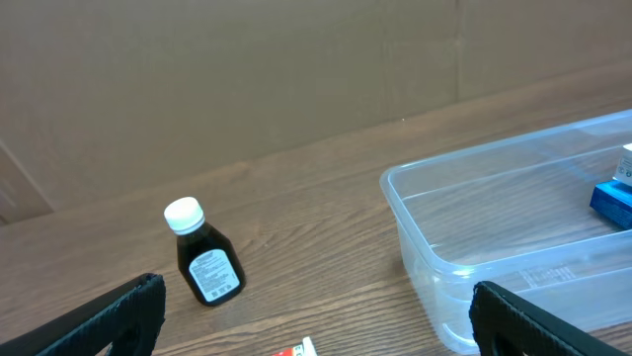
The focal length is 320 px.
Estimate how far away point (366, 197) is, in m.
0.42
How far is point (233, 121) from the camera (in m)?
0.57
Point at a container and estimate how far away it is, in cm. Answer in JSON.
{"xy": [499, 222], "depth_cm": 33.2}
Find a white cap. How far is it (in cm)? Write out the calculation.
Pixel: (183, 212)
Opposite edges: (169, 224), (200, 207)
Span in pixels = sqrt((200 - 169)**2 + (224 - 207)**2) = 35 px
Physical span ~ 2.9 cm
Distance = focal length * physical span / span in pixels = 320 * 2.9 / 35 = 26.5 cm
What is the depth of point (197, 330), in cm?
29.9
